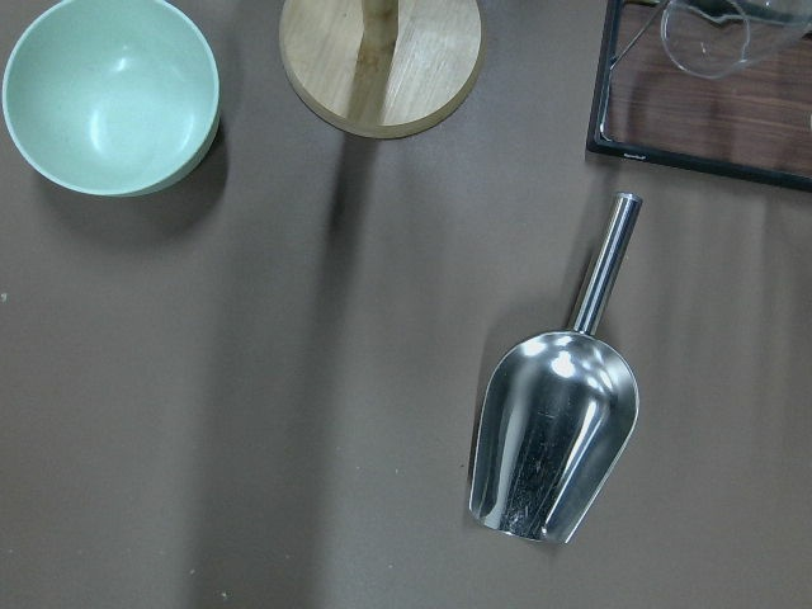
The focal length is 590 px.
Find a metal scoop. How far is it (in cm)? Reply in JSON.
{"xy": [560, 409], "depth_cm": 38.3}
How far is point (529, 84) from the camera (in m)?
0.434
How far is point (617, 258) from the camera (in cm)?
37.3
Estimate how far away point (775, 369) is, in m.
0.420
